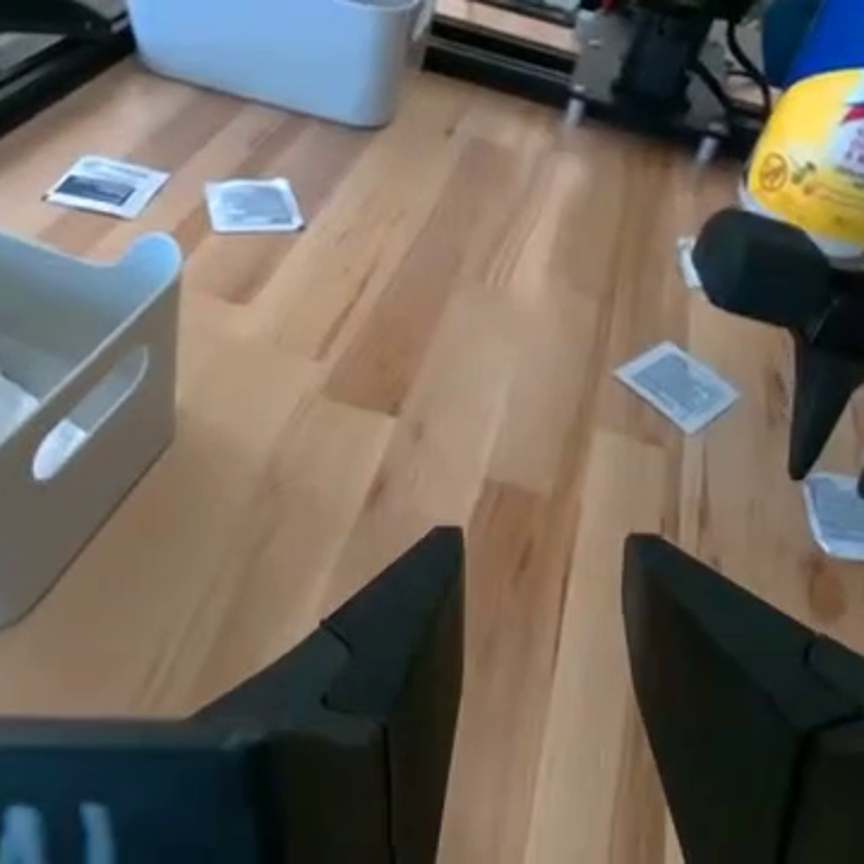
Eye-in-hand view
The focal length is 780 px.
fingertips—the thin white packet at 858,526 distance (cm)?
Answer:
Around 30.0 cm, I'd say.
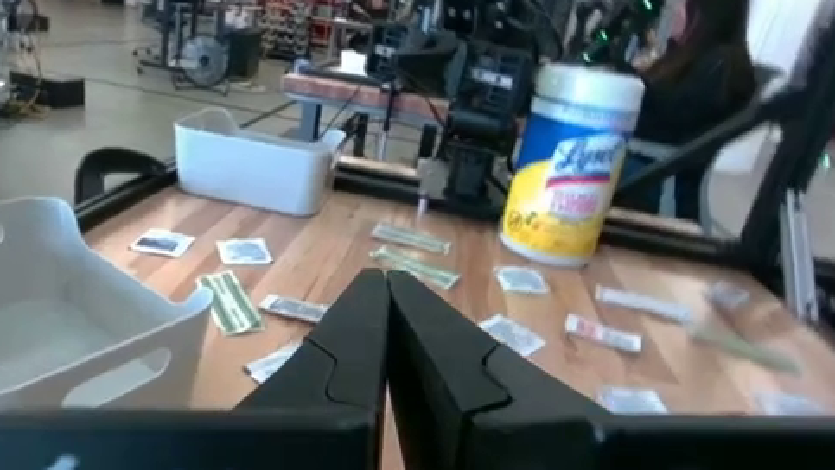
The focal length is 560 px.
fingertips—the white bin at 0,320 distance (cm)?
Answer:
Around 38.6 cm, I'd say.
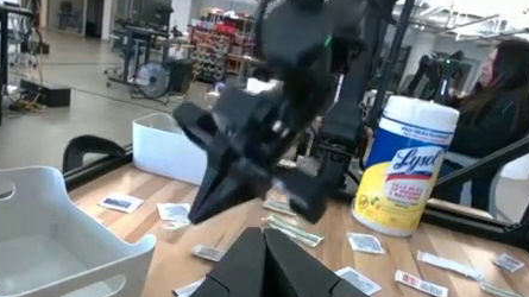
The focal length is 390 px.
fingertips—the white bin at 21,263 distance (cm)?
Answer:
Around 35.3 cm, I'd say.
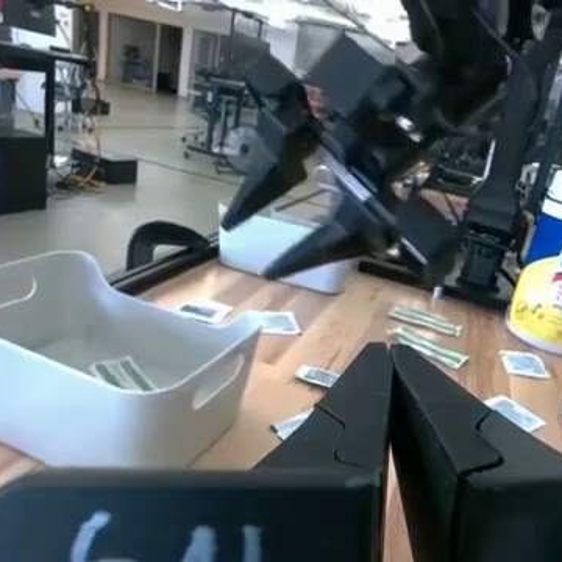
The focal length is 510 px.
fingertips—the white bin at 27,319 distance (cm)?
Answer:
Around 38.9 cm, I'd say.
